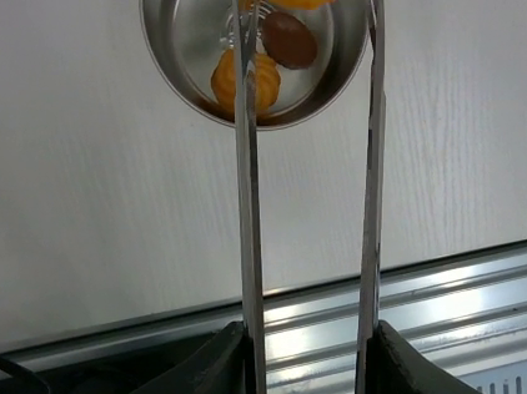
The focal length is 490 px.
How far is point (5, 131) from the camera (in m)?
0.297
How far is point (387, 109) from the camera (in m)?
0.325
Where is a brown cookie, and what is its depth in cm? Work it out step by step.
Position in the image: (289, 41)
Edge pixels: (262, 24), (315, 59)
Apparent span = √((315 − 262)² + (59 − 24)²) = 64 px
True span ≈ 3.7 cm
Depth = focal length × true span / apparent span = 490 × 3.7 / 64 = 28.3 cm
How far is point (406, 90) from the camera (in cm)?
32.3
